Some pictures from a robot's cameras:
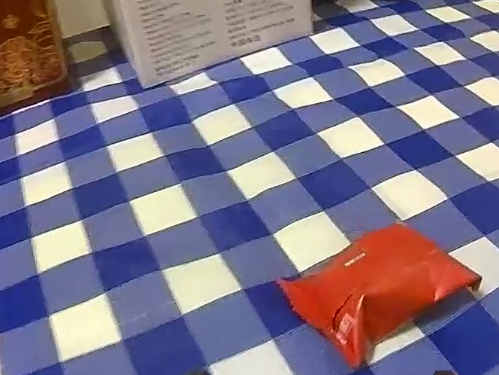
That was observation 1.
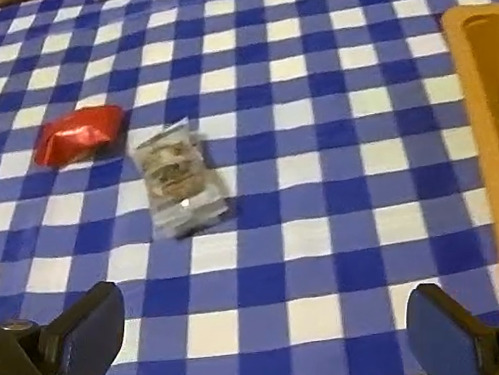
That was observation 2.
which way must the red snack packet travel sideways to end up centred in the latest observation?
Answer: right
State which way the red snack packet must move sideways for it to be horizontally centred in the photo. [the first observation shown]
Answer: left
